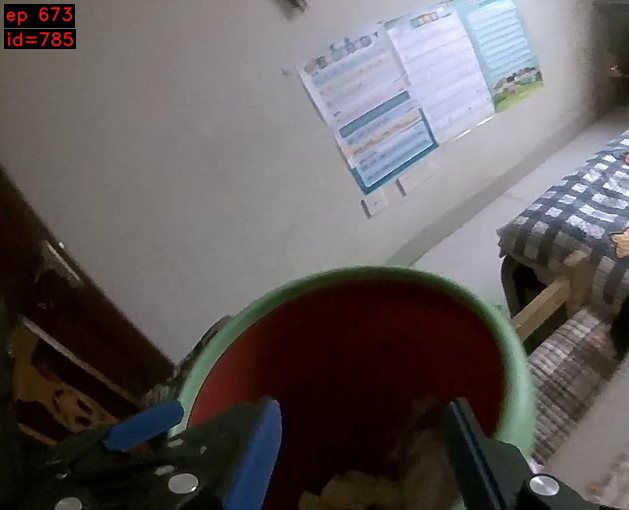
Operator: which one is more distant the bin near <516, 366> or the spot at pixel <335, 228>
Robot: spot at pixel <335, 228>
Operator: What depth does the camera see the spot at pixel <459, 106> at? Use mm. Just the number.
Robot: 1591
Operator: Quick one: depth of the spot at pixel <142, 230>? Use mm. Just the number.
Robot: 1290
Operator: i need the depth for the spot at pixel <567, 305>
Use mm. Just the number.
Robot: 657
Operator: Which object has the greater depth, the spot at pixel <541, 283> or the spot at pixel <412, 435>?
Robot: spot at pixel <541, 283>
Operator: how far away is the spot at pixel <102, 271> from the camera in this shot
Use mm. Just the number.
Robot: 1270
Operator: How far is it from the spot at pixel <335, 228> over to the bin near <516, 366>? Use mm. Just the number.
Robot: 1406
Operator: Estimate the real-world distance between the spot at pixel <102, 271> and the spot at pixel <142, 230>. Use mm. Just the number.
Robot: 203
